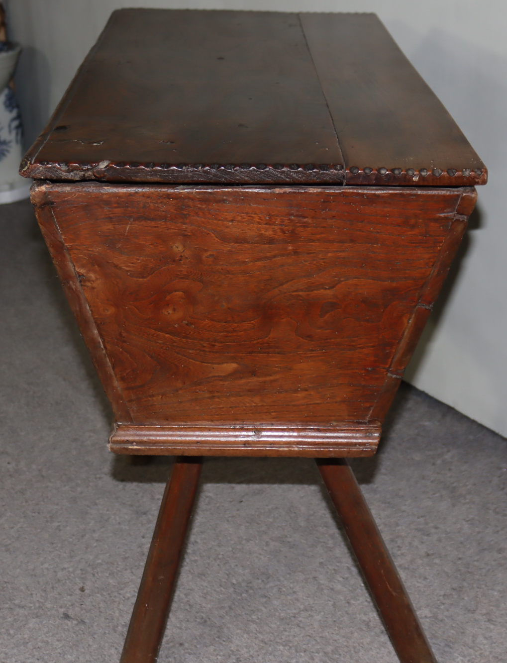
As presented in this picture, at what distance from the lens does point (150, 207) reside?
86 cm

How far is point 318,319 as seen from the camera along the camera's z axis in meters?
0.93

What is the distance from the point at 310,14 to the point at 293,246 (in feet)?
2.91

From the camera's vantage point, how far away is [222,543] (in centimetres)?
146

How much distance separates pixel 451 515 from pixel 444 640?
0.30m

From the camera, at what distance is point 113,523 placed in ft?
4.93

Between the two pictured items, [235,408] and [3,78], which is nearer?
[235,408]

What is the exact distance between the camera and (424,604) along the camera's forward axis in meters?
1.34

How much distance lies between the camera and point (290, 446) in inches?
39.7

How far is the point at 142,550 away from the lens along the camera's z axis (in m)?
1.44

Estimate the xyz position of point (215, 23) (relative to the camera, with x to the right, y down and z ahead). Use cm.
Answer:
(-7, -55, 148)

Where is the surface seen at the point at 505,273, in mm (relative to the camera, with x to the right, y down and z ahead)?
(509, -117, 1649)

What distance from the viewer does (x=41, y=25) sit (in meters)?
2.83

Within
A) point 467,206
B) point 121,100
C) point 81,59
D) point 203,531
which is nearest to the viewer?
point 467,206

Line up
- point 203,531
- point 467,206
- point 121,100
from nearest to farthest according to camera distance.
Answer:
point 467,206, point 121,100, point 203,531

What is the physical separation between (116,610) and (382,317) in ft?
2.32

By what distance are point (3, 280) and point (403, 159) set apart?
1.70m

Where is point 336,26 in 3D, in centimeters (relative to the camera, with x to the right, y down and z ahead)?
(15, -55, 150)

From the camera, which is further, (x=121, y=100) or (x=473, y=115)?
(x=473, y=115)

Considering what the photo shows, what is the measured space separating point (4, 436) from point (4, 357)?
1.08ft

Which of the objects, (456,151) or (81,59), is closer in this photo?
(456,151)

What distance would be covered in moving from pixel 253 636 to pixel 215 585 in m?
0.13

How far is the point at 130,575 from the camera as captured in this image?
4.54 feet
